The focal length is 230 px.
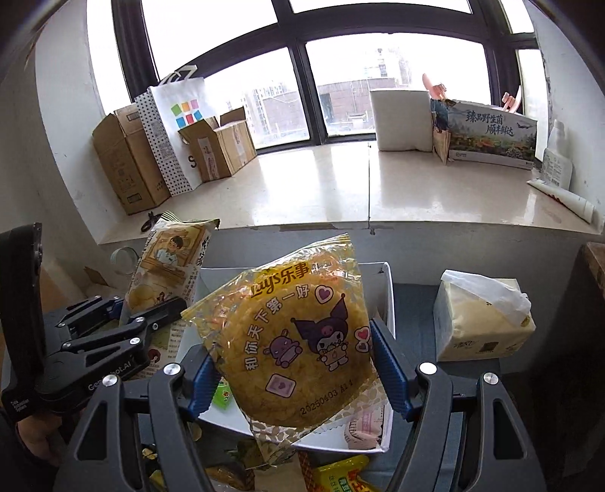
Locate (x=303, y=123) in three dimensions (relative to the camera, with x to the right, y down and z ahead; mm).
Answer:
(21, -516, 756)

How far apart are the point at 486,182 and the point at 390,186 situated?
22.5 cm

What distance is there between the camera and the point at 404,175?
42.2 cm

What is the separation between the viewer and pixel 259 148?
2.793 ft

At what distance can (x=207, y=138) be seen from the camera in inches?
24.03

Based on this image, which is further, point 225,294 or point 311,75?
point 311,75

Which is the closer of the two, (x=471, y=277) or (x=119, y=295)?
(x=471, y=277)

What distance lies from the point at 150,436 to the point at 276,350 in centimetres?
37.0

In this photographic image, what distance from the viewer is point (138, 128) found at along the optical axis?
537mm

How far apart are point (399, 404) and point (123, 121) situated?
0.881 metres

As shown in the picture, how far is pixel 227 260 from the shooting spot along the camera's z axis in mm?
460

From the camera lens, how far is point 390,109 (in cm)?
48.0

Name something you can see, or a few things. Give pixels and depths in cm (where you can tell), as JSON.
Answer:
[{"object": "egg-biscuit bag", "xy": [170, 265], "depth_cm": 16.6}, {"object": "printed carton", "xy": [492, 133]}, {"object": "green packet", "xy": [221, 394]}, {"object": "white box", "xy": [388, 288], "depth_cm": 24.6}, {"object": "tissue pack", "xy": [480, 326], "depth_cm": 20.2}, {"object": "blue-grey cloth", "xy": [412, 303], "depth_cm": 34.3}]

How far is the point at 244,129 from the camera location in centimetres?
73.2

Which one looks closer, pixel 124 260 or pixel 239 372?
pixel 239 372

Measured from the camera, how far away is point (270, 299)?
89mm

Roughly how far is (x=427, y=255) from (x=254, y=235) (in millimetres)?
289

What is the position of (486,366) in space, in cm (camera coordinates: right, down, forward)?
(26.4, 14.7, 22.1)
